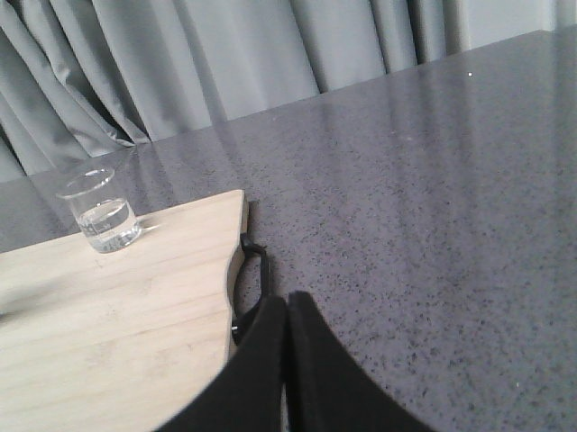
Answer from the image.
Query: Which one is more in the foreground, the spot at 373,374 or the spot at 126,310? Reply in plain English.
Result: That's the spot at 373,374.
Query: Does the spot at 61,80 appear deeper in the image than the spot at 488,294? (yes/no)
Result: yes
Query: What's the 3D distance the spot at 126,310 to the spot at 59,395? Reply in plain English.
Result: Looks like 0.067m.
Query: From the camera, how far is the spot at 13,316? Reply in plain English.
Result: Estimated at 0.344m.
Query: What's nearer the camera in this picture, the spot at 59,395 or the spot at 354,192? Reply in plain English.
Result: It looks like the spot at 59,395 is nearer.
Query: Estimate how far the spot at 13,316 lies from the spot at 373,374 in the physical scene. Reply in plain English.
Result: About 0.282m.
